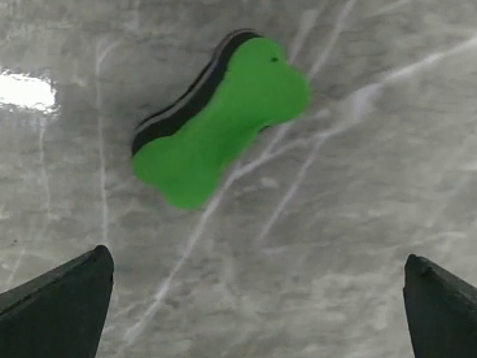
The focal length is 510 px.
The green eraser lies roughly 6.9 cm from the fingertips.
